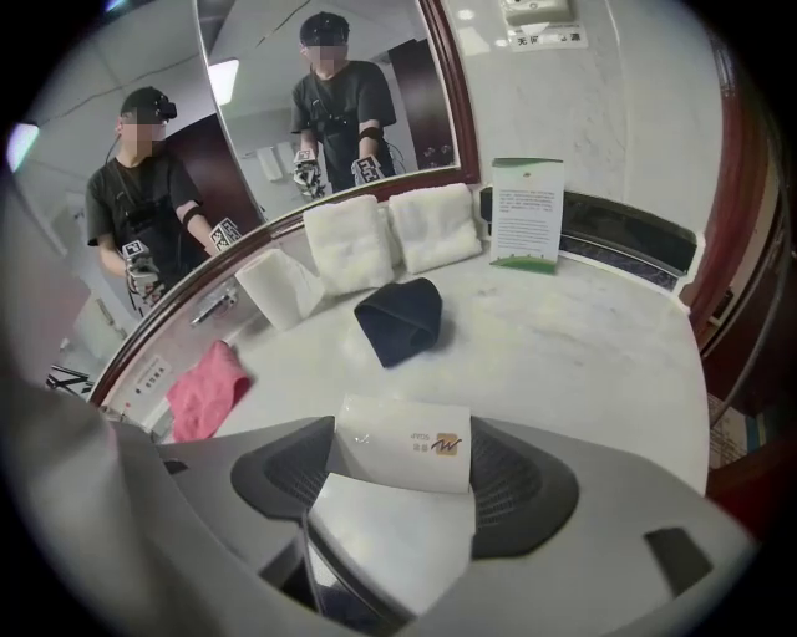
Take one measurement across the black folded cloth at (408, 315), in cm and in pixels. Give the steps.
True size ≈ 8.3 cm
Edges: (367, 337), (441, 299)
Size in the image = √((441 − 367)² + (337 − 299)²) = 83 px
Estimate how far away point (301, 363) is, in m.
0.198
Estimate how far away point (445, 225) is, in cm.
26.6
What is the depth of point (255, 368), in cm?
21.1
